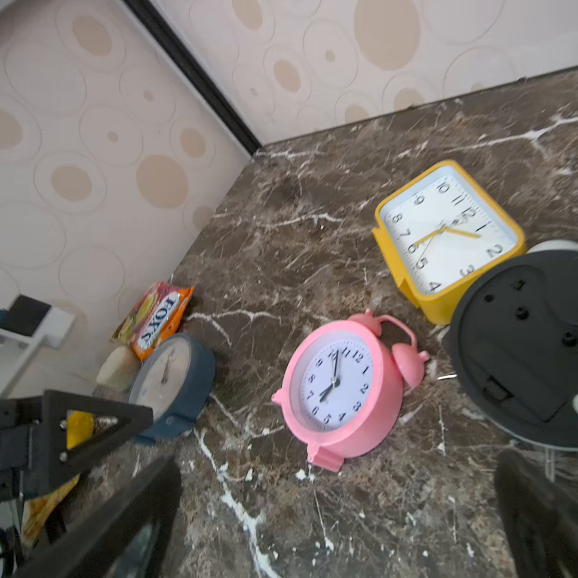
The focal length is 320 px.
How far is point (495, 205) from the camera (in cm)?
28.0
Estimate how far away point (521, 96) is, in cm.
39.4
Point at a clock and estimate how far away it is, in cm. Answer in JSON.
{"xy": [445, 233], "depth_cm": 30.9}
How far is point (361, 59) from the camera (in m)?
0.529
